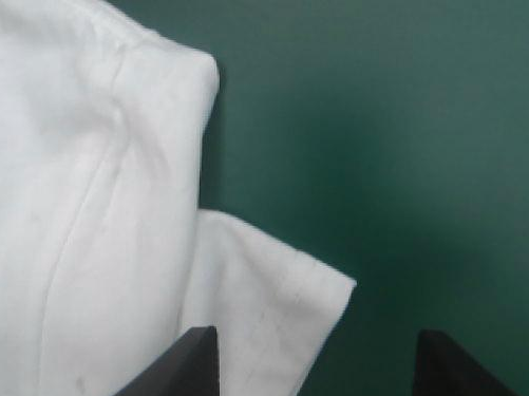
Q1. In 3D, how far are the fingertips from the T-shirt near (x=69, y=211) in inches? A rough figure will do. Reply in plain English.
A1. The Euclidean distance from the gripper fingertips to the T-shirt near (x=69, y=211) is 4 in.

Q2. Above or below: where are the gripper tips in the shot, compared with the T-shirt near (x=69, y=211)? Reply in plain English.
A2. The gripper tips appear below the T-shirt near (x=69, y=211) in the shot.

